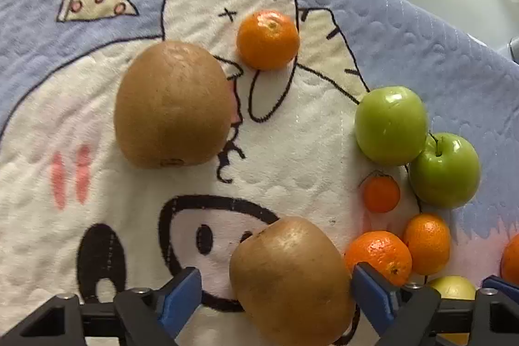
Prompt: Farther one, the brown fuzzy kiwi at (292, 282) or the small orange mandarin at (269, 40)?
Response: small orange mandarin

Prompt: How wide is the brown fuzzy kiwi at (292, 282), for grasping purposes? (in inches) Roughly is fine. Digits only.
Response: 2

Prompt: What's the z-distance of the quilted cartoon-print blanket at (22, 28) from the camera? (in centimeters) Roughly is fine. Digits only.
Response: 15

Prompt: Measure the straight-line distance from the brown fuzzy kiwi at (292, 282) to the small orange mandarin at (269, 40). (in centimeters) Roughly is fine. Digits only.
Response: 13

